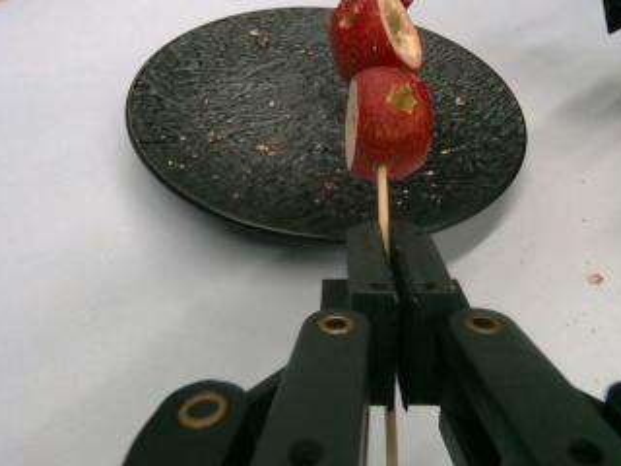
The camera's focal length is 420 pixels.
Input: Point 478,329 closer than 2.9 centimetres to the lens?
[A] Yes
[B] No
Output: [B] No
Input: How long would a straight line from point 478,329 to point 315,261 be?
[A] 35.4 centimetres
[B] 61.2 centimetres
[C] 20.5 centimetres
[D] 11.8 centimetres
Output: [D] 11.8 centimetres
Input: Point 491,92 farther than point 228,319 by?
[A] 7.5 centimetres
[B] 5.1 centimetres
[C] 10.8 centimetres
Output: [A] 7.5 centimetres
Input: In this picture, how far from the camera is point 470,313?
[A] 7.1 centimetres
[B] 12.0 centimetres
Output: [A] 7.1 centimetres
Input: What's the z-distance of point 315,261 from the camera?
[A] 11.6 centimetres
[B] 18.3 centimetres
Output: [B] 18.3 centimetres
Input: distance camera point 528,49
[A] 32.2 centimetres
[B] 59.6 centimetres
[C] 17.4 centimetres
Output: [A] 32.2 centimetres
